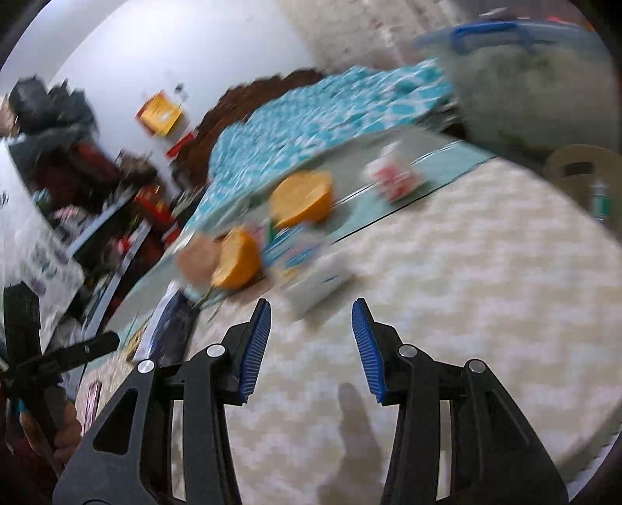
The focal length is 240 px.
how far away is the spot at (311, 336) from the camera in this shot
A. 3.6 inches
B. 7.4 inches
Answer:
B.
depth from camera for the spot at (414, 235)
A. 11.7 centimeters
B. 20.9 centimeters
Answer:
B.
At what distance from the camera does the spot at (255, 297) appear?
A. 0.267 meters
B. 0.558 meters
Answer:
A.
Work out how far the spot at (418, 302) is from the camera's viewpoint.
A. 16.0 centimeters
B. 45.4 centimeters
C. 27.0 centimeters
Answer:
A.
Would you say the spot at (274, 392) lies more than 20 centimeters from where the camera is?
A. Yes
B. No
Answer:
B.
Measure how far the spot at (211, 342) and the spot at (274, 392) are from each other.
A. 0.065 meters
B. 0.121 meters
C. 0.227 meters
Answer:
B.
